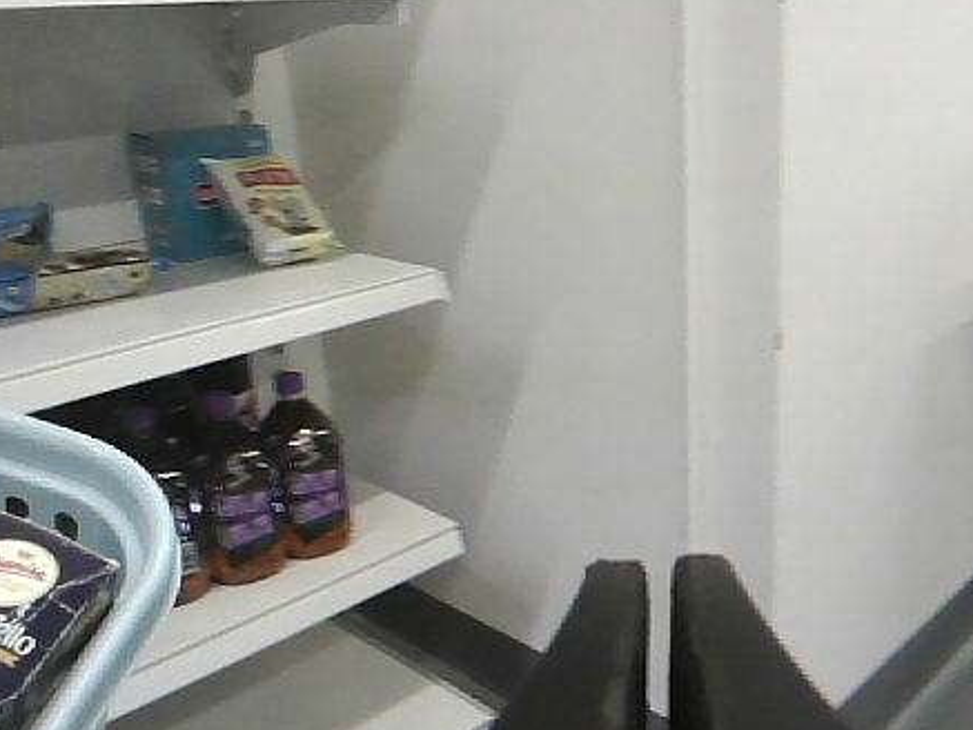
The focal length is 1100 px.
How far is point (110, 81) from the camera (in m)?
1.20
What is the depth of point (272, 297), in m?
1.14
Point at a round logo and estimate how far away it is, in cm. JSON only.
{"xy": [7, 573], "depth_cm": 30.9}
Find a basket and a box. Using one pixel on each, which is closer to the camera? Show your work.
Basket: at (7, 461), depth ≈ 35.5 cm
Box: at (185, 221), depth ≈ 127.2 cm
Compare the depths: 35.5 < 127.2
Closer: basket
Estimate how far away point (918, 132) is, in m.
1.32
